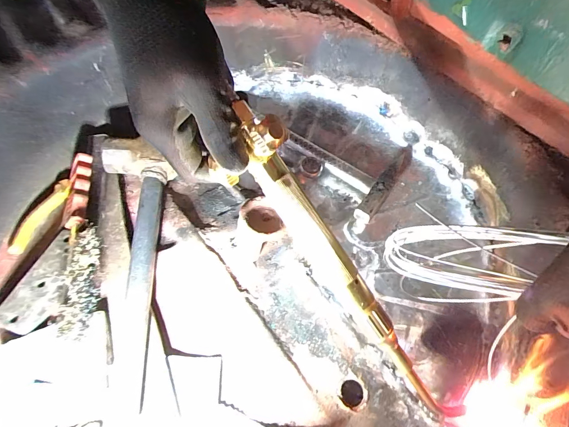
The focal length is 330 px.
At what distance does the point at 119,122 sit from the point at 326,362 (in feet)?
1.43

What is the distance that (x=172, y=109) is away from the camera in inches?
8.96

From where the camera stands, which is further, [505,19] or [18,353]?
[18,353]

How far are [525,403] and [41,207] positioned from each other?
55.8 cm

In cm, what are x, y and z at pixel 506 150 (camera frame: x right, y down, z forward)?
(24.3, -6.9, 36.4)

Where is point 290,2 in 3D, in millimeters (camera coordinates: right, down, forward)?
(9, -298, 469)

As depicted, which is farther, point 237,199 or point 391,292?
point 237,199

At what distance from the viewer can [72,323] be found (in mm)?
321

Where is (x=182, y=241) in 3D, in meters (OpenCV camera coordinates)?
(-0.120, 0.033, 0.393)

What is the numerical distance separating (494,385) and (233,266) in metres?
0.29

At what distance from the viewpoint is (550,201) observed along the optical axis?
318 mm

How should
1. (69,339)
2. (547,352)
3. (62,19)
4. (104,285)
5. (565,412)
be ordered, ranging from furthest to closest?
(62,19), (104,285), (69,339), (547,352), (565,412)

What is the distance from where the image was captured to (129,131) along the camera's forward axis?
19.41 inches

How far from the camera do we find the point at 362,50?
452 mm

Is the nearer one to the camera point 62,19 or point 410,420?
point 410,420

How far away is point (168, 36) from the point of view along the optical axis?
0.671 ft

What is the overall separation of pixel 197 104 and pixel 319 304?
0.829 feet

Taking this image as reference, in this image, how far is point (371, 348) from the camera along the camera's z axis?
361 millimetres

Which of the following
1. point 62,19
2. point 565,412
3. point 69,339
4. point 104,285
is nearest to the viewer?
point 565,412

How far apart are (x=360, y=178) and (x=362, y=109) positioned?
133 millimetres

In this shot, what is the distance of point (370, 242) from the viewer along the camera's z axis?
415 mm

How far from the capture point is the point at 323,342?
1.205 feet

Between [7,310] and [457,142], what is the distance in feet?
1.82
